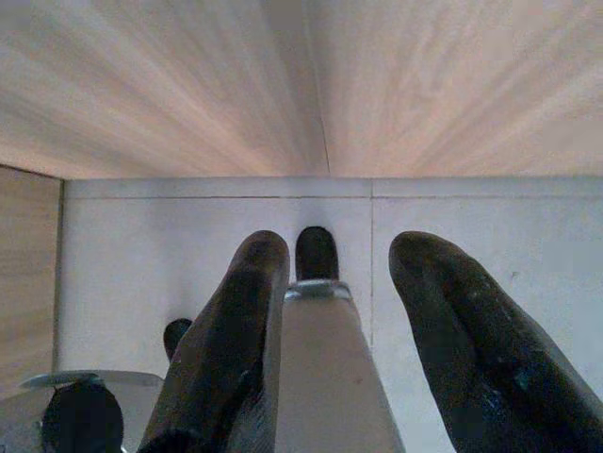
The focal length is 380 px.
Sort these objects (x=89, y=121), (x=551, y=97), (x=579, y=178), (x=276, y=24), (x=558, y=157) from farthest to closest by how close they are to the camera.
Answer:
(x=579, y=178) > (x=558, y=157) > (x=89, y=121) > (x=551, y=97) > (x=276, y=24)

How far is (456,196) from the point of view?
621mm

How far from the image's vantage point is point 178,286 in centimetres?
67.5

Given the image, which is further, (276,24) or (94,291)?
(94,291)

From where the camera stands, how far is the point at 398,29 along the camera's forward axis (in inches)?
7.60

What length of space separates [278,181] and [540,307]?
48.5 centimetres

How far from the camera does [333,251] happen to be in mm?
640

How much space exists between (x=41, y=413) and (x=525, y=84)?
0.447 metres

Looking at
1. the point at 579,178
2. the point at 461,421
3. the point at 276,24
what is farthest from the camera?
the point at 579,178

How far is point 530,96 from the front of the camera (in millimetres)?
275

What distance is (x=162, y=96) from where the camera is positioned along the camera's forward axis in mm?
286

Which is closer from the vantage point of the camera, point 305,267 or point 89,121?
point 89,121

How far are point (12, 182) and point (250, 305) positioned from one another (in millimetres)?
679

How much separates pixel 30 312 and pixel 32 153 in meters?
0.291

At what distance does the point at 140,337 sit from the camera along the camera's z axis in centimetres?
68.0

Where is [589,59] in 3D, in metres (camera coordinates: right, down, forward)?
(0.171, -0.095, 0.220)

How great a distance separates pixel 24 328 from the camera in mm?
613

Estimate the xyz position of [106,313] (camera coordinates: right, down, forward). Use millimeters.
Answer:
(-357, 171, 690)

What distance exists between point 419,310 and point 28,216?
0.709m

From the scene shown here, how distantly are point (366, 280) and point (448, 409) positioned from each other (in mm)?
580

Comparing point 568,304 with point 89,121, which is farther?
point 568,304

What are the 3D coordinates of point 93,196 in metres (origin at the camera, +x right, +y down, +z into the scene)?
(-0.381, -0.045, 0.690)

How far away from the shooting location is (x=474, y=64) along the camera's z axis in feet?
0.746
